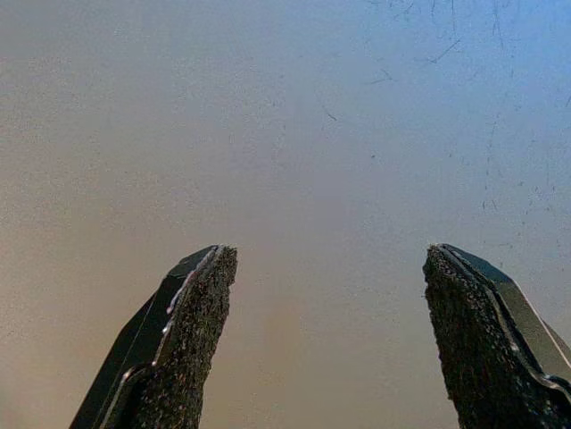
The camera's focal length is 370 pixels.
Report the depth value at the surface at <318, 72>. 274 mm
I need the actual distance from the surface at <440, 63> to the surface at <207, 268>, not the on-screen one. 250 mm
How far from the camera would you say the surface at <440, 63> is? 265 mm
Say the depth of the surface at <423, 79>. 271 mm
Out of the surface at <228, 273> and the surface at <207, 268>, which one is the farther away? the surface at <228, 273>
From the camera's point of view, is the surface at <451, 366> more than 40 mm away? yes
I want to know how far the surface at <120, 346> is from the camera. 73 mm
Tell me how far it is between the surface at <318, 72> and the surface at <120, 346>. 248 mm
